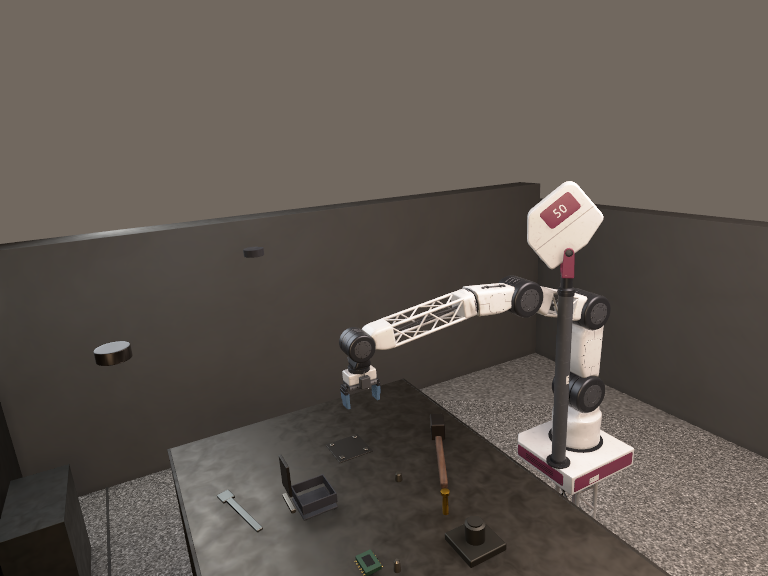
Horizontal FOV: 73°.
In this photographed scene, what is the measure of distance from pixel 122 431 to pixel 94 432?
0.147 meters

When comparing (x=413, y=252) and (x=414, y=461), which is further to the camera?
(x=413, y=252)

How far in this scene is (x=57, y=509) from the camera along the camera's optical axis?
2194 mm

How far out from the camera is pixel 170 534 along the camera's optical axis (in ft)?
8.896

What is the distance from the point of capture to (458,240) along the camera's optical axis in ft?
12.951

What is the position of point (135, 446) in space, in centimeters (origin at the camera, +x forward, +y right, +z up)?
(313.9, -151.2, -96.4)

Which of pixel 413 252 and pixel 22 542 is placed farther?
pixel 413 252

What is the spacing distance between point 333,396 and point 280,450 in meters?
1.704

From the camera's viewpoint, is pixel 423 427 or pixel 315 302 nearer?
pixel 423 427

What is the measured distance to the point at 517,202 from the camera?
13.588ft

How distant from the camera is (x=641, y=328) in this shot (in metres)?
3.623

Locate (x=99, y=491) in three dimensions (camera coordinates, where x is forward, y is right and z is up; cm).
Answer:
(308.8, -170.3, -121.8)

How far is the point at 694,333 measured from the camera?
328.7cm

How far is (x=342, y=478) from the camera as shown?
184.3 cm

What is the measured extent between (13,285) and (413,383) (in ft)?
8.747

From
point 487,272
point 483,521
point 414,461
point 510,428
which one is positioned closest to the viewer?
point 483,521

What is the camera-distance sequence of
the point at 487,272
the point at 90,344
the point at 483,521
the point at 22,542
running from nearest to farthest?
1. the point at 483,521
2. the point at 22,542
3. the point at 90,344
4. the point at 487,272

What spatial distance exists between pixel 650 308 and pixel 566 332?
207.7 cm

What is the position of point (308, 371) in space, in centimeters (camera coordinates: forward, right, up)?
(358.7, -52.5, -58.1)

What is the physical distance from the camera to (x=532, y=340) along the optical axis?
15.033ft

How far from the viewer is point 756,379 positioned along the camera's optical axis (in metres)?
3.005

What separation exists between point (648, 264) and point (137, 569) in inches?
137.33

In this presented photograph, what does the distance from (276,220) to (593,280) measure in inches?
94.21
